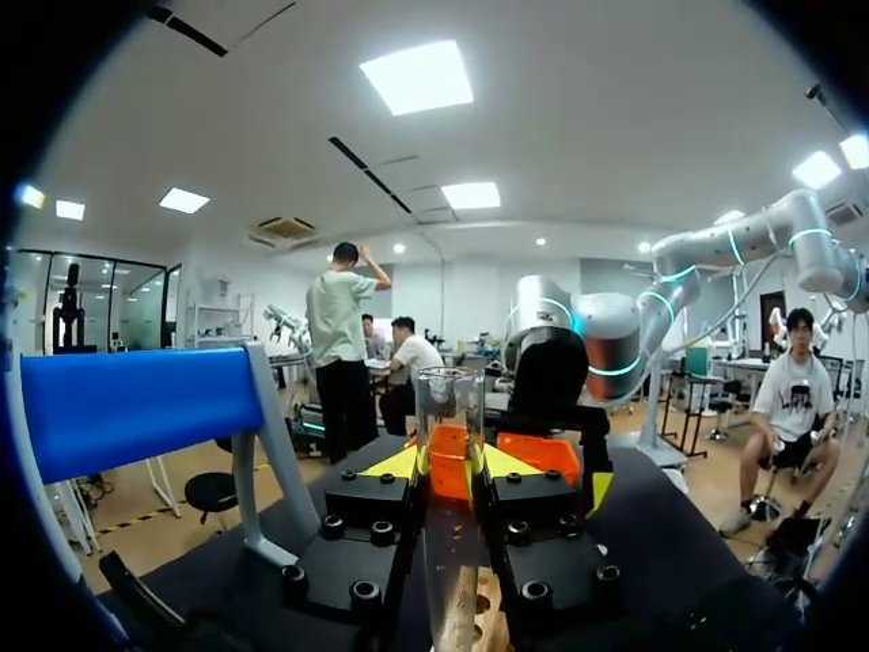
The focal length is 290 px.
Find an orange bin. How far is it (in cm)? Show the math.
Pixel: (448, 440)
Edge pixels: (429, 461), (465, 460)
Span in pixels = √((465 - 429)² + (461 - 460)²) = 36 px
Real span ≈ 1.3 cm
Depth = focal length · real span / span in pixels = 290 · 1.3 / 36 = 10.5 cm
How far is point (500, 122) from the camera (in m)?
1.728
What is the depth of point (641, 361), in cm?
39.0
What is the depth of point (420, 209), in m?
3.425
